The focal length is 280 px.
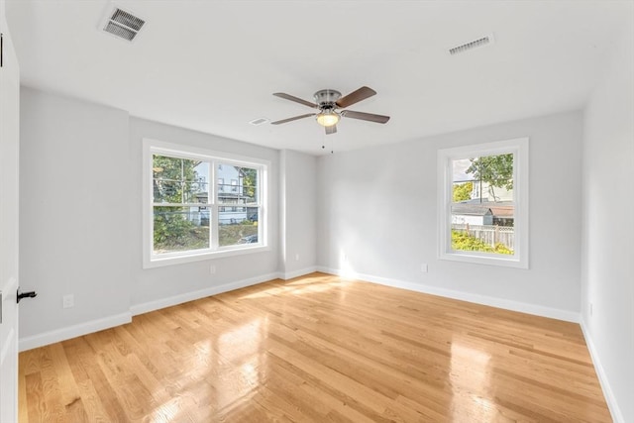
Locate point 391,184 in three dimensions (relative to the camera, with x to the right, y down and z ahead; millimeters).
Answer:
(1307, -468, 4883)

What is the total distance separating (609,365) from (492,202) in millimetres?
2365

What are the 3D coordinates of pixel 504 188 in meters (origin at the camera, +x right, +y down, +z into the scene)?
(2.62, -0.32, 3.89)

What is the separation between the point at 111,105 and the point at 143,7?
199cm

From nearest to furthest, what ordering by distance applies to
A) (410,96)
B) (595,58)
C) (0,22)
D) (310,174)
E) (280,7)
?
(0,22) < (280,7) < (595,58) < (410,96) < (310,174)

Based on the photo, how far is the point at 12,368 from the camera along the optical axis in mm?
1333

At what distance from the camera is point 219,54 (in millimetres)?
2107

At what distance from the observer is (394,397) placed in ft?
6.67

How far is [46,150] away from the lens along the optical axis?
280 cm

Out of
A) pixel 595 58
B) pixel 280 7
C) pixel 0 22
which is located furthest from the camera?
pixel 595 58

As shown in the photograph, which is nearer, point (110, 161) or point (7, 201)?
point (7, 201)

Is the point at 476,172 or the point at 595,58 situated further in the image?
the point at 476,172

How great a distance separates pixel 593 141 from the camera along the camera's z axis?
104 inches

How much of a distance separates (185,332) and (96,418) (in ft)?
4.09

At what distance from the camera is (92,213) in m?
3.09

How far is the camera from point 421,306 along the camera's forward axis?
388cm

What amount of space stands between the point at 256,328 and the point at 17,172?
247 cm

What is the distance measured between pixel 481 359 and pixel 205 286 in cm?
367

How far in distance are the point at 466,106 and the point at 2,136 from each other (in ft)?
12.1

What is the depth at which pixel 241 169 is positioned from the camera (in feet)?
16.3

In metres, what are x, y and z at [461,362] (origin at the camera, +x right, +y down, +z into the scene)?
(1.29, 1.35, 2.50)

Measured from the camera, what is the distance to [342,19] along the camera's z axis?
1.72m

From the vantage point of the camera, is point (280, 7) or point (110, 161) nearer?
point (280, 7)
